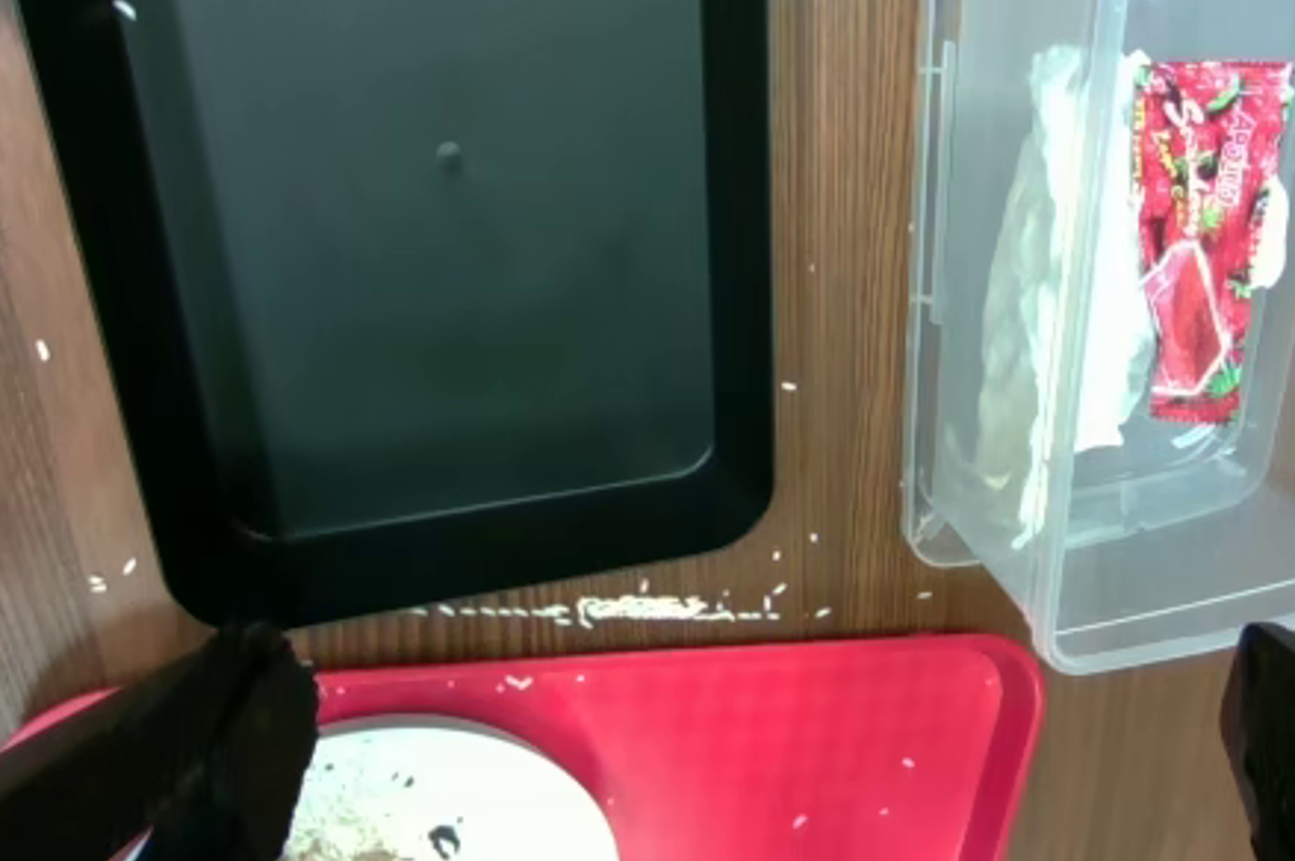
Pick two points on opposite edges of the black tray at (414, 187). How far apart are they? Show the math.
Physical size ~ 20.5 cm
Edge pixels: (74, 215), (767, 207)
Apparent size = sqrt((767 - 74)**2 + (215 - 207)**2) = 693 px
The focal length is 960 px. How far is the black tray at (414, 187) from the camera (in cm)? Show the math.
Distance from the camera = focal length * physical size / apparent size = 960 * 20.5 / 693 = 28.4 cm
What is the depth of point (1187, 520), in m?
0.43
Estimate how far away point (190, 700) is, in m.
0.08
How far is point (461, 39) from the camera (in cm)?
28.8
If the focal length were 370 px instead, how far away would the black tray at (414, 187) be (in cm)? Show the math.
Distance from the camera = focal length * physical size / apparent size = 370 * 20.5 / 693 = 10.9 cm
